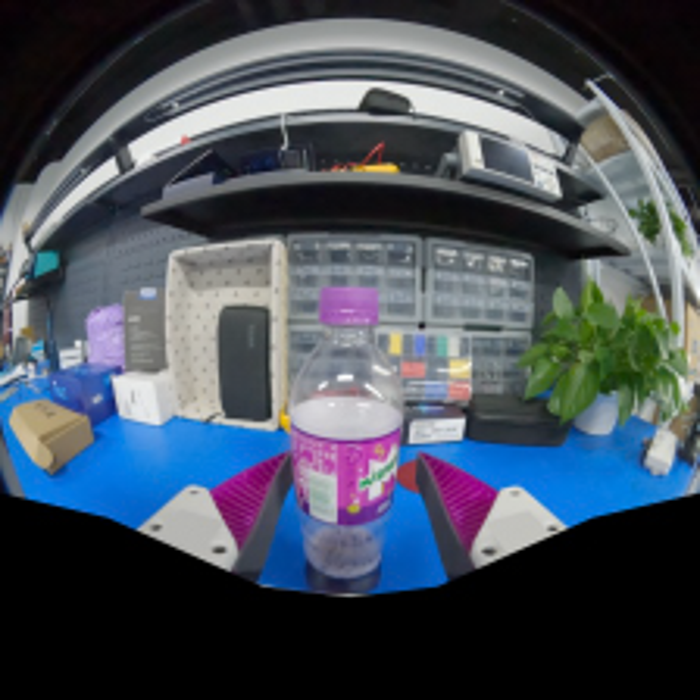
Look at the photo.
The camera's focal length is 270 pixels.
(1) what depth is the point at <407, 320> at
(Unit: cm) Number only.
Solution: 54.2
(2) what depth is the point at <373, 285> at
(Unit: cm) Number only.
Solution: 53.4
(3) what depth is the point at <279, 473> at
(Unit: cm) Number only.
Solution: 13.0
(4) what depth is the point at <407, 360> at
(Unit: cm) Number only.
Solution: 50.4
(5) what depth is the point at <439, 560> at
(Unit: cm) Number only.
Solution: 19.2
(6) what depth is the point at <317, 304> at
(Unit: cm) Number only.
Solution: 54.2
